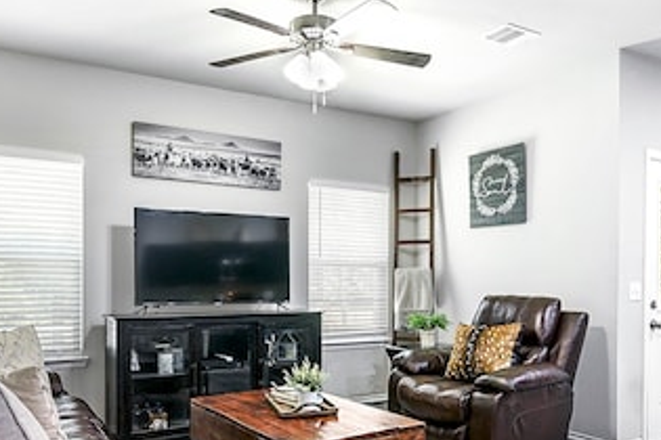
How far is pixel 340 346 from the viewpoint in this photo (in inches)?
229

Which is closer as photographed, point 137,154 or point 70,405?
point 70,405

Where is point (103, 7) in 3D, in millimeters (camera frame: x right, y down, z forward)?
(-1331, -1238, 3858)

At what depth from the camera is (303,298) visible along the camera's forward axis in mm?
5671

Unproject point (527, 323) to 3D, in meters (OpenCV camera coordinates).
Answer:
(1.41, 0.75, 4.45)

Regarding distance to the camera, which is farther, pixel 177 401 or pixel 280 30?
pixel 177 401

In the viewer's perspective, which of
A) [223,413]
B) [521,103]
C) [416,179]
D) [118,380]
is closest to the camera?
[223,413]

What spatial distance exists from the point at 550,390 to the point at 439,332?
5.38 ft

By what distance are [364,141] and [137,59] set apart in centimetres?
227

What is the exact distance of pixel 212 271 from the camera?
4.97 metres

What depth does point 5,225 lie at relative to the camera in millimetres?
4448

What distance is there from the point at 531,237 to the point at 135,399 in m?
3.27

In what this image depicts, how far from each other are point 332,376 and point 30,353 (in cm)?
277

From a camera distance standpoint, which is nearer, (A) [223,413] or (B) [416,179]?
(A) [223,413]

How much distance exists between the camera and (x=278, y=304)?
17.6 feet

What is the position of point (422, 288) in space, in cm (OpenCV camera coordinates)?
(87, 66, 589)

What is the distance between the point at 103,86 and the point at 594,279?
391 cm

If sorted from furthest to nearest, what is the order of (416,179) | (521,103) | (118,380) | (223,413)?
1. (416,179)
2. (521,103)
3. (118,380)
4. (223,413)

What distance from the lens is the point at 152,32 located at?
422cm

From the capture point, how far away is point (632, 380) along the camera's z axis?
14.3 ft

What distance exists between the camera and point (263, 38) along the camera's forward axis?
4317 millimetres

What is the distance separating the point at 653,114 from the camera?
181 inches

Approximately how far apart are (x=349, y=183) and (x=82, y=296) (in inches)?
101
